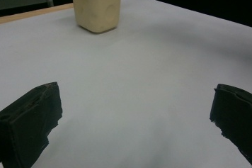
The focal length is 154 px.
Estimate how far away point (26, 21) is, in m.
0.362
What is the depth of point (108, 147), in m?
0.154
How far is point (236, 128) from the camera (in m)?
0.073
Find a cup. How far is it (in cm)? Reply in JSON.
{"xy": [96, 13], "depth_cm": 30.6}
